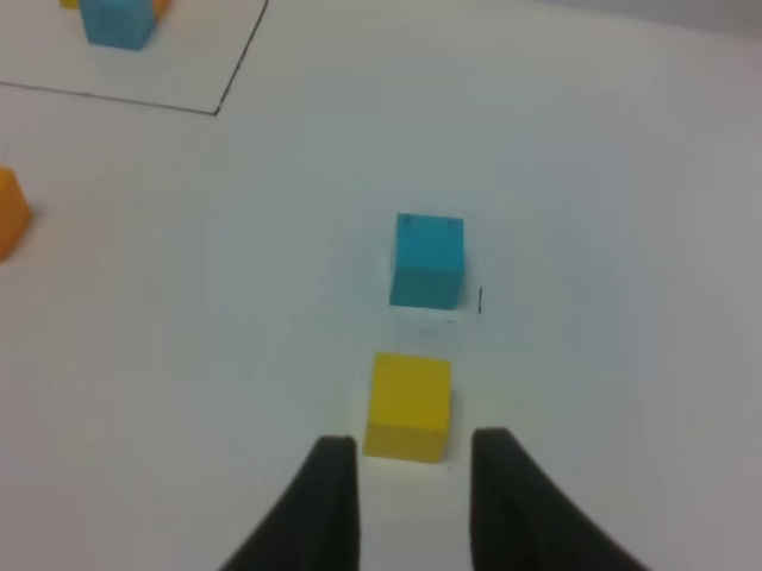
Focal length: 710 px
- I need the width of the yellow cube at <408, 403>. Use a full sentence.
- To grasp the yellow cube at <408, 403>, the gripper must open about 3.9 centimetres.
- open gripper how much for the blue cube at <428, 258>? Use a full sentence.
- For the blue cube at <428, 258>, the width is 4.0 centimetres.
- Looking at this photo, is the blue cube at <428, 258> or the yellow cube at <408, 403> farther from where the picture was taken? Use a full sentence.
- Between the blue cube at <428, 258> and the yellow cube at <408, 403>, the more distant from the lens is the blue cube.
- how far is it the yellow cube at <408, 403> to the blue cube at <428, 258>
Use a full sentence.
- Between the yellow cube at <408, 403> and the blue cube at <428, 258>, the distance is 9.4 centimetres.
